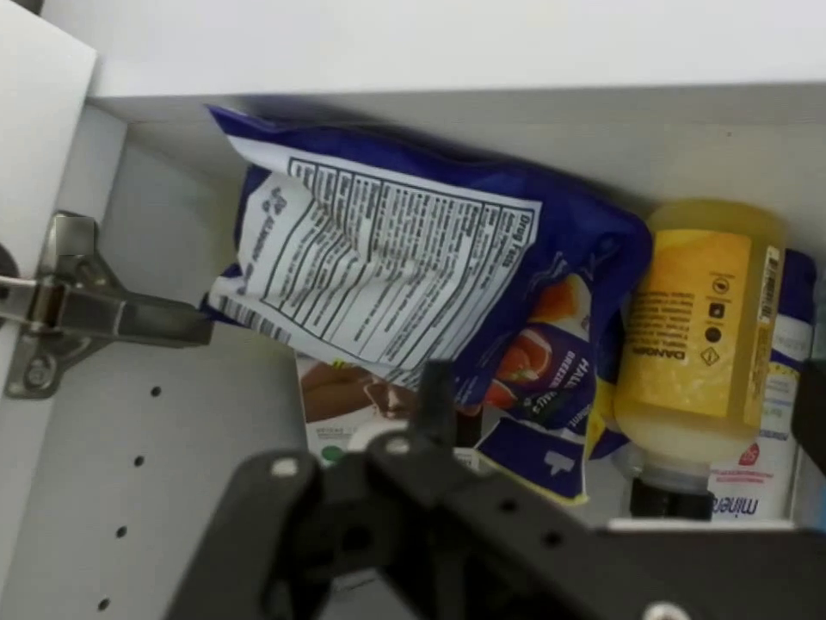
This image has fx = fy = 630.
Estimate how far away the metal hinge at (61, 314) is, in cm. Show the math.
Physical size ≈ 6.7 cm
Endpoints: (36, 398), (91, 218)
Size in the image = √((91 − 36)² + (398 − 218)²) = 188 px
Distance from the camera = focal length × physical size ÷ size in the image = 630 × 6.7 ÷ 188 = 22.5 cm
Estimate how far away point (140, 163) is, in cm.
26.3
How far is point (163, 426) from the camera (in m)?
0.295
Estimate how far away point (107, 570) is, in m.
0.279
